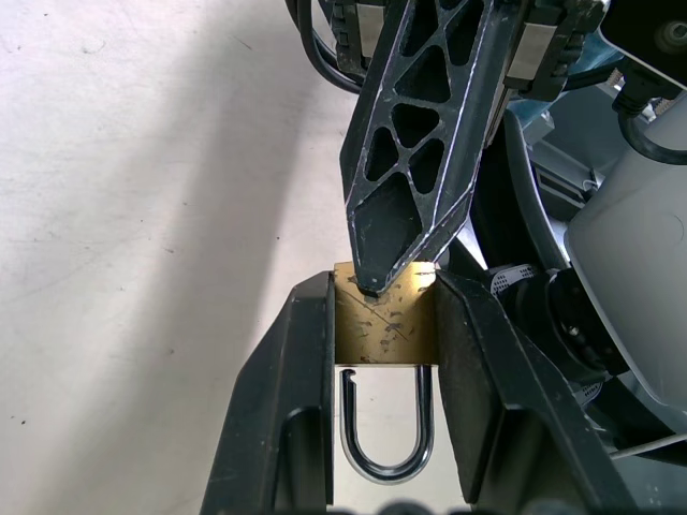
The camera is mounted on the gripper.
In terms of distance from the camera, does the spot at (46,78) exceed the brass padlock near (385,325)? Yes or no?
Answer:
Yes
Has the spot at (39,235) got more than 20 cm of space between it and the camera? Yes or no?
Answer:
No
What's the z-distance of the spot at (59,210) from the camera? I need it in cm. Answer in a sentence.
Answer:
Looking through the camera, the spot at (59,210) is about 14.9 cm away.
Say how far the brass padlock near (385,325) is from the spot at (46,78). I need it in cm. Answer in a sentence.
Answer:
The straight-line distance between the brass padlock near (385,325) and the spot at (46,78) is 17.5 cm.
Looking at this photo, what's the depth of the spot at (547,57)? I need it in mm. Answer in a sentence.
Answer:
The z-distance from the camera to the spot at (547,57) is 103 mm.
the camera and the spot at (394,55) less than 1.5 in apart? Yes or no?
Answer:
No
